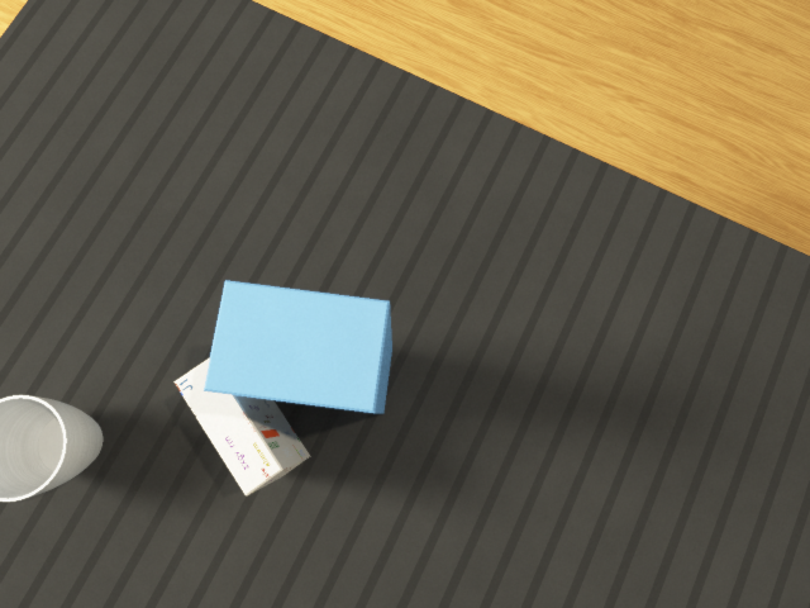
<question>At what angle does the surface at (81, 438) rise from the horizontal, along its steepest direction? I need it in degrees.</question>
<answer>84°</answer>
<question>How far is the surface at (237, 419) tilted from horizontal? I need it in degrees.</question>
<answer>0°</answer>
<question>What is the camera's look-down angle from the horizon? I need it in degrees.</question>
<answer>79°</answer>
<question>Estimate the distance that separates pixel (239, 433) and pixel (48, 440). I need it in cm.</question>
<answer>14 centimeters</answer>
